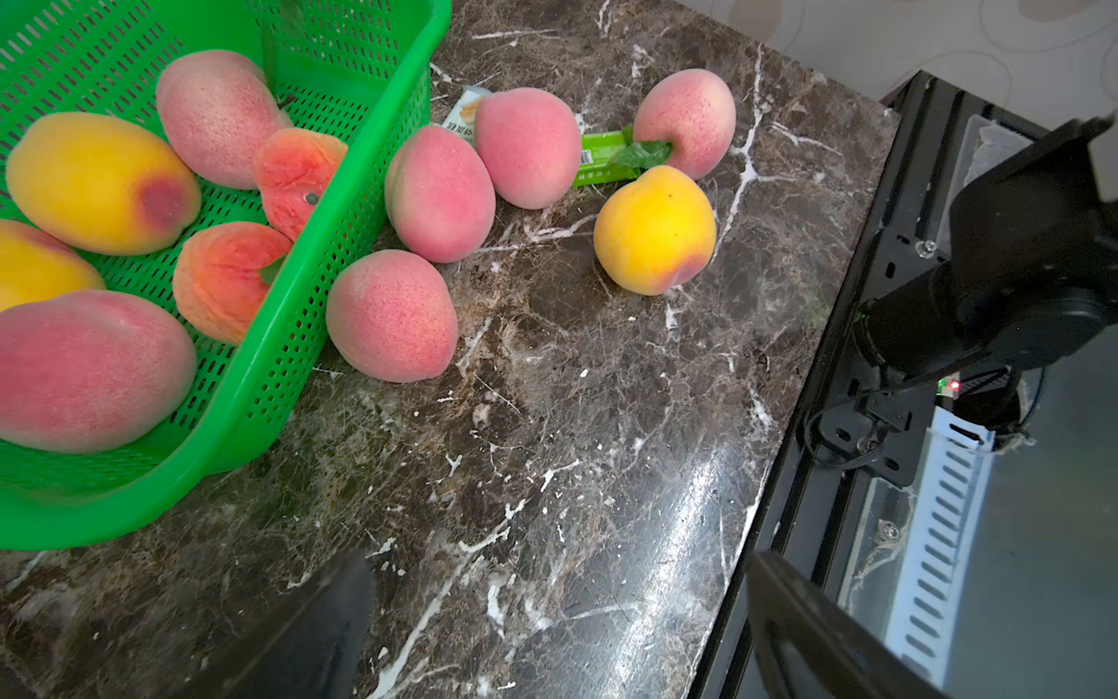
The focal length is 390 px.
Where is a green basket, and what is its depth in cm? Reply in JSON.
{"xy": [328, 71], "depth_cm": 34.6}
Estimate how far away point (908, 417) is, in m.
0.281
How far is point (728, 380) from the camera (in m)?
0.293
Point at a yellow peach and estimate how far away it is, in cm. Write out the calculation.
Position in the image: (654, 229)
Endpoints: (625, 186), (686, 280)
Size in the image = sqrt((686 - 625)^2 + (280 - 186)^2) = 112 px
Physical size: about 7.2 cm
Depth = focal length * physical size / size in the image = 390 * 7.2 / 112 = 25.1 cm
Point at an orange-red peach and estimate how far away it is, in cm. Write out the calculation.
Position in the image: (99, 357)
Endpoints: (98, 290), (98, 451)
Size in the image = 451 - 290 = 161 px
Physical size: about 7.9 cm
Depth = focal length * physical size / size in the image = 390 * 7.9 / 161 = 19.1 cm
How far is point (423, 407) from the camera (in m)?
0.270
